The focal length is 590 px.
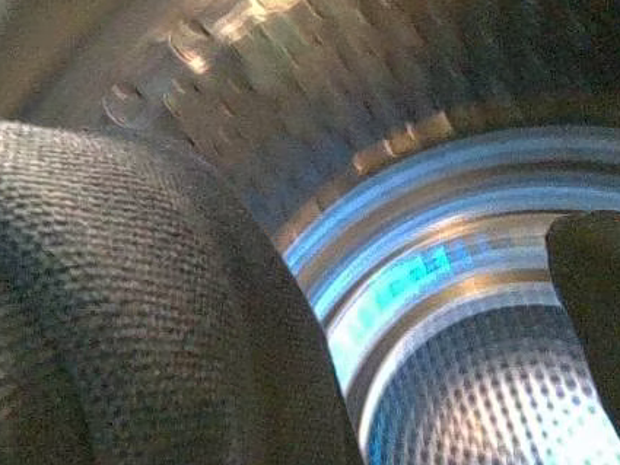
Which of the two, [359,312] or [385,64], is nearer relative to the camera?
[385,64]

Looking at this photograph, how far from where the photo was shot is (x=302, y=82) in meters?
0.401

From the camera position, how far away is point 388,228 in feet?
1.788

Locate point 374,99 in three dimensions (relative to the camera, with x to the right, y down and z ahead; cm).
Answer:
(4.9, -10.2, 45.2)

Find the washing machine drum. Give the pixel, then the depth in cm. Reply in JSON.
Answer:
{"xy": [508, 443], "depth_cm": 52.5}

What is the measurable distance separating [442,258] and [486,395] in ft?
0.415

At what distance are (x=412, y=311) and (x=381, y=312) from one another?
29mm

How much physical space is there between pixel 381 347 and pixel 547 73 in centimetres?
28.5

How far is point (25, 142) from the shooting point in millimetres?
59

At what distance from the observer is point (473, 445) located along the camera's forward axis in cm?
53.6

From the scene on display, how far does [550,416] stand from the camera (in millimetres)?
516

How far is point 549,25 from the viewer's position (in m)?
0.380

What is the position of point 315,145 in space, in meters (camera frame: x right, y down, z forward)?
(0.004, -0.070, 0.468)

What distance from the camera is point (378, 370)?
0.567 m

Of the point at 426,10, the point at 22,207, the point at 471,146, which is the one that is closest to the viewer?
the point at 22,207

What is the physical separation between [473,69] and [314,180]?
0.510 feet

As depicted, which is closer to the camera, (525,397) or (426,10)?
(426,10)

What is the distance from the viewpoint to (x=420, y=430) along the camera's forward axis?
1.807 feet
